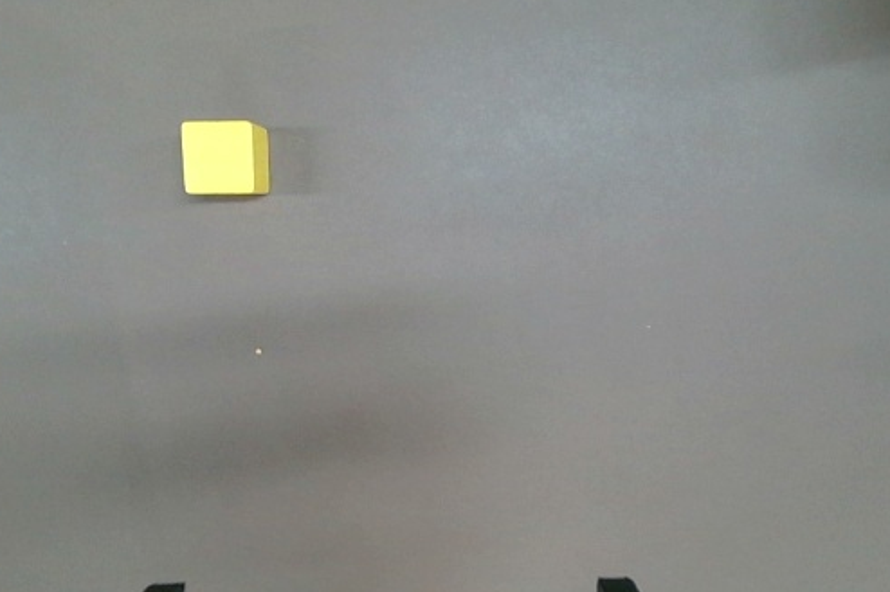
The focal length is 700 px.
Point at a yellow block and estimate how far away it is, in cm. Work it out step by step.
Position in the image: (224, 152)
Edges: (182, 157), (267, 157)
Size in the image = 267 - 182 = 85 px
Real size ≈ 5.8 cm
Depth = focal length × real size / size in the image = 700 × 5.8 / 85 = 47.8 cm
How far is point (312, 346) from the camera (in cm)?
56.6
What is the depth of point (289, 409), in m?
0.576
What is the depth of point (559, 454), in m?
0.582
